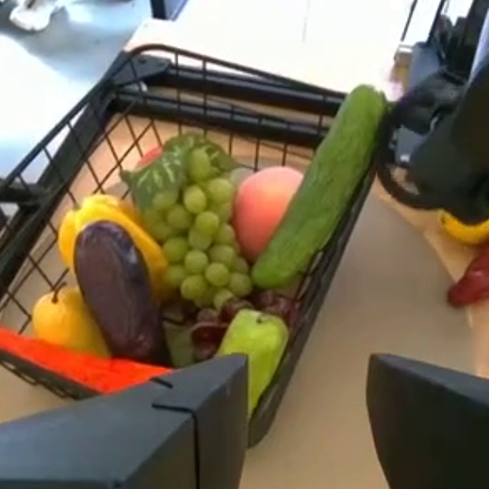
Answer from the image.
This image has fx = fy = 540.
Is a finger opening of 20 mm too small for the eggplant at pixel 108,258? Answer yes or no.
yes
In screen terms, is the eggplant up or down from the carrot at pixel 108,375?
up
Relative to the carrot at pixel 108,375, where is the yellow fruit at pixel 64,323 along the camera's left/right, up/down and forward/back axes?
left by 33 mm / up by 30 mm / forward by 14 mm
